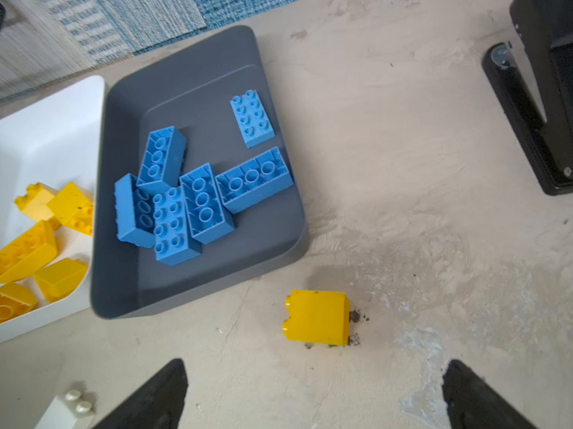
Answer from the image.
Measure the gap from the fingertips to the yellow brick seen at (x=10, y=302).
33.7 cm
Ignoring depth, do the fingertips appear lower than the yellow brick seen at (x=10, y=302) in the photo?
Yep
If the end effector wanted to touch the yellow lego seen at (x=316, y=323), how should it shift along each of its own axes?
0.2 cm to the right, 4.2 cm down, 6.9 cm forward
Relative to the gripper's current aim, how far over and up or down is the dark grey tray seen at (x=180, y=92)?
16.8 cm to the left, 8.5 cm up
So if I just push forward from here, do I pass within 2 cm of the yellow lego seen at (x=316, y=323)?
Nope
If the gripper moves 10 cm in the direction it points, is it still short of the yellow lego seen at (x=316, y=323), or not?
Nope
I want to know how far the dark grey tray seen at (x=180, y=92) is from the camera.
33.5 cm
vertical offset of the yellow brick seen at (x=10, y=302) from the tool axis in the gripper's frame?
8.5 cm down
